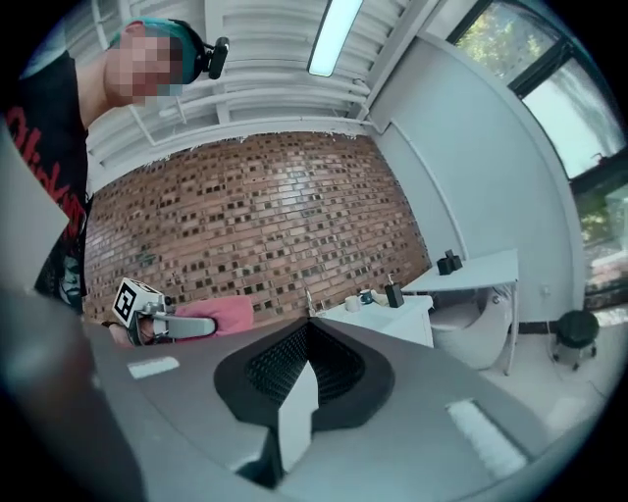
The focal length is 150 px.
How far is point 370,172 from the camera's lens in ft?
4.507

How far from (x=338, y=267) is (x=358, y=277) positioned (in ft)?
0.618

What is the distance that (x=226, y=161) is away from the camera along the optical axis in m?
1.040

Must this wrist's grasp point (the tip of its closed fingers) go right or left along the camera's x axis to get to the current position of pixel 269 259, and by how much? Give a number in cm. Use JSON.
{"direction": "left", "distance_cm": 27.2}

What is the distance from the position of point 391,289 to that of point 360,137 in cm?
171.7

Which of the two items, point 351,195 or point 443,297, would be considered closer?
point 443,297

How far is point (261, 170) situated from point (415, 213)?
1.560 metres

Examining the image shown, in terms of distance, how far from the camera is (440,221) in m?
1.125

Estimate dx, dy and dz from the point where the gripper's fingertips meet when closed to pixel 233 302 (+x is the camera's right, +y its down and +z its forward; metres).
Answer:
(-0.127, 0.046, 0.120)

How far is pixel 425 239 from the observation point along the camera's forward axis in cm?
132.5

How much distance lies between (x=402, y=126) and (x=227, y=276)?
2.060 m

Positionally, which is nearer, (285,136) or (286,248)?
(286,248)

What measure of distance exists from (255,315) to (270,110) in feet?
6.666

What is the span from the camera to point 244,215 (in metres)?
0.985

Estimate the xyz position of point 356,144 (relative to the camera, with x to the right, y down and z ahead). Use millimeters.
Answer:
(513, -1134, 1437)

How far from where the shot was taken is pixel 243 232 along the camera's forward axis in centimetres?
95.8

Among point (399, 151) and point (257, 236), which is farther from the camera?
point (399, 151)

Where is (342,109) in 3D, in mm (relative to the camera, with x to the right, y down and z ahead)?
(416, -1776, 1501)

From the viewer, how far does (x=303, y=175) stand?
1.170 m

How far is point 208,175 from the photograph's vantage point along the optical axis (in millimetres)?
980

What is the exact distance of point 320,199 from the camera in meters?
1.154

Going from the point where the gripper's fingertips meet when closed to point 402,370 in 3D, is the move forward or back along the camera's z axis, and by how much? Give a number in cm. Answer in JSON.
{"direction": "back", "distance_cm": 6.3}

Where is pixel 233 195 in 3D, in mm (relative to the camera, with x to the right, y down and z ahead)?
(-580, -369, 994)

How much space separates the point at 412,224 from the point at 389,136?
1.019m

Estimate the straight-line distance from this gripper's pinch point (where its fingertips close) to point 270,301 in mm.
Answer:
892
